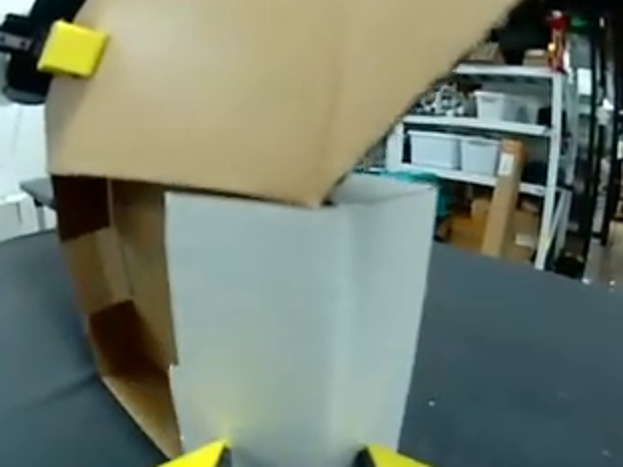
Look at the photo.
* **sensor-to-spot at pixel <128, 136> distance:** 129 millimeters.
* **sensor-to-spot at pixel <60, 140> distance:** 177 millimeters.
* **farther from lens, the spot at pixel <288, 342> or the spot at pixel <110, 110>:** The spot at pixel <110, 110>.
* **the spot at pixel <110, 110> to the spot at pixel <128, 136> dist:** 24 millimeters.
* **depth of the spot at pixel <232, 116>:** 96 millimeters.
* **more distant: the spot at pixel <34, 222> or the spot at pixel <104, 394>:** The spot at pixel <34, 222>.
